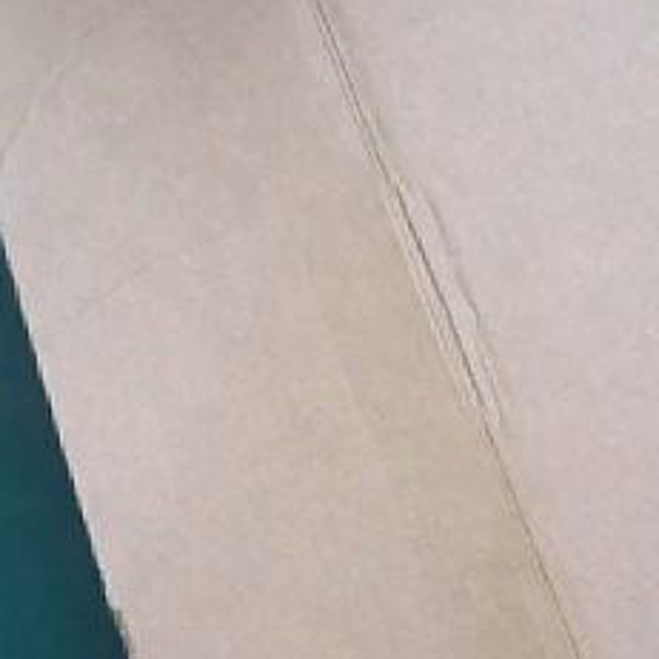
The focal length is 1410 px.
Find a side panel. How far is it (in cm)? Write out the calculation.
Pixel: (306, 472)
Endpoints: (71, 472), (445, 357)
Span in the image = √((445 − 71)² + (472 − 357)²) = 391 px
True span ≈ 9.1 cm
Depth = focal length × true span / span in the image = 1410 × 9.1 / 391 = 32.8 cm
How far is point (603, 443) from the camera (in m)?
0.321
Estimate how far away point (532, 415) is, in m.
0.324
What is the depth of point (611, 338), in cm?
32.9
